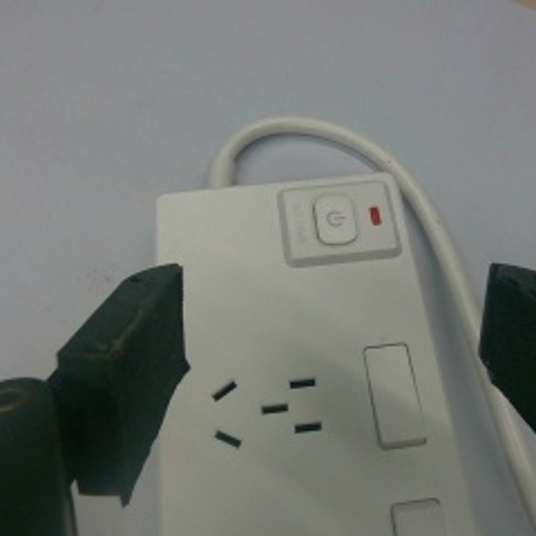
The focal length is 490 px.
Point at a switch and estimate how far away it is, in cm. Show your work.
Location: (396, 407)
Endpoints: (386, 347), (403, 446)
Size in pixels = sqrt((403 - 386)**2 + (446 - 347)**2) = 100 px
True size ~ 2.8 cm
Depth = focal length * true size / size in pixels = 490 * 2.8 / 100 = 13.7 cm
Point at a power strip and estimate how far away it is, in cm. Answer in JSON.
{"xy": [309, 450], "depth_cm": 13.7}
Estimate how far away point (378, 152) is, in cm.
19.4
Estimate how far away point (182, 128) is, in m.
0.206
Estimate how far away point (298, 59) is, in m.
0.221
